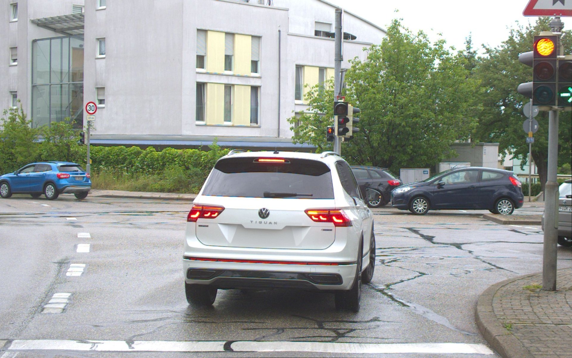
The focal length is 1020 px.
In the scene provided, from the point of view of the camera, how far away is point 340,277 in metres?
9.51

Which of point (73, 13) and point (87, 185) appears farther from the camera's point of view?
point (73, 13)

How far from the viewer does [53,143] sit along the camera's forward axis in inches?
1950

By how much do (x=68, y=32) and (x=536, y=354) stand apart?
6027cm

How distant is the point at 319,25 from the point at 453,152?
22.9m

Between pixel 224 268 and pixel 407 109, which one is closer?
pixel 224 268

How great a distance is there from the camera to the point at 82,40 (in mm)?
66119

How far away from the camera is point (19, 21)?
213 feet

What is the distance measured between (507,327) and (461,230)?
15071 millimetres

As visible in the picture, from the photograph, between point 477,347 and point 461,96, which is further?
point 461,96

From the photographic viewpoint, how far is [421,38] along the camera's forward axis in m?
43.4

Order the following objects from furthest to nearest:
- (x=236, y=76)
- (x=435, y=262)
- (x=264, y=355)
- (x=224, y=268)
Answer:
(x=236, y=76) > (x=435, y=262) > (x=224, y=268) > (x=264, y=355)

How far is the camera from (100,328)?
367 inches

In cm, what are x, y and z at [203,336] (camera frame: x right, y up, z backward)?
(-73, -145, -925)

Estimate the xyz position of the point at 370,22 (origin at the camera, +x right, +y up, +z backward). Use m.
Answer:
(5.69, 9.99, -67.22)

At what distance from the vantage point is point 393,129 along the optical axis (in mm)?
38725

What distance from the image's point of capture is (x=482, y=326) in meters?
9.83

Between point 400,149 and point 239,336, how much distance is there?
31540mm

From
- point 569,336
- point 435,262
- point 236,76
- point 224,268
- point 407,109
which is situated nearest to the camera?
point 569,336

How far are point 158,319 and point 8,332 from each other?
163cm

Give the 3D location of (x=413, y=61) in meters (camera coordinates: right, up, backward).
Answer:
(5.02, 4.38, -39.41)

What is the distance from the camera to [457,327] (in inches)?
392

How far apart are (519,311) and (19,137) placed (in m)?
46.4
